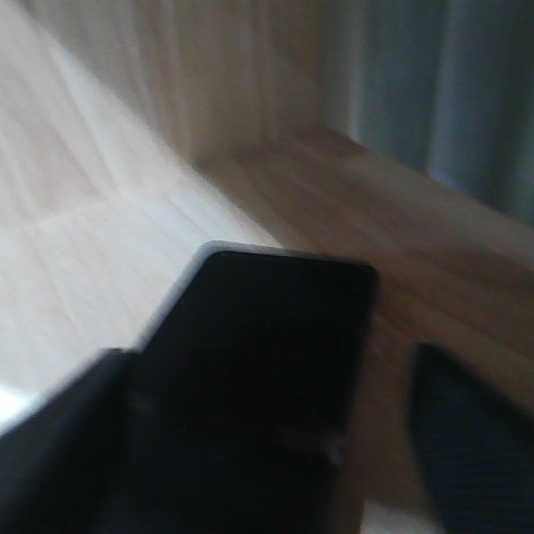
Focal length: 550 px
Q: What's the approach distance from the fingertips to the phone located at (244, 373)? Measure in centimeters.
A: approximately 6.0 cm
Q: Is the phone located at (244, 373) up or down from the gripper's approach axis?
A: down
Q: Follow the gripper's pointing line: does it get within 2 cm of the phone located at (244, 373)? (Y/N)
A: N
